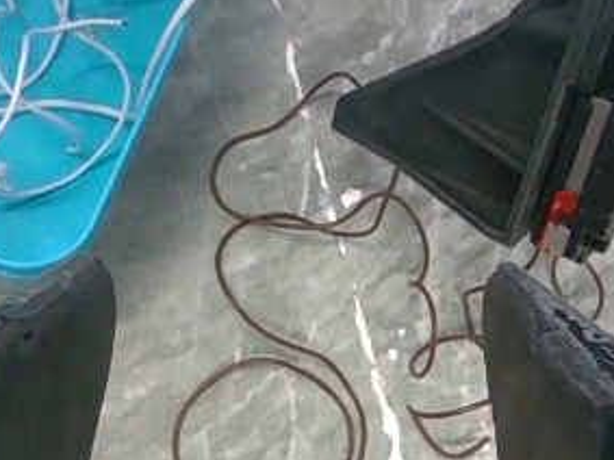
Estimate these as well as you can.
depth reading for the spot at (x=532, y=83) ... 10.1 in
shallower of the spot at (x=252, y=435) and the spot at (x=517, y=176) ... The spot at (x=517, y=176)
the spot at (x=452, y=174) to the spot at (x=517, y=176) straight line ... 0.9 in
camera range to the spot at (x=350, y=72) ... 14.2 in
viewer distance to the spot at (x=452, y=174) ... 11.2 in
the spot at (x=400, y=267) z distance from camera ... 14.0 in
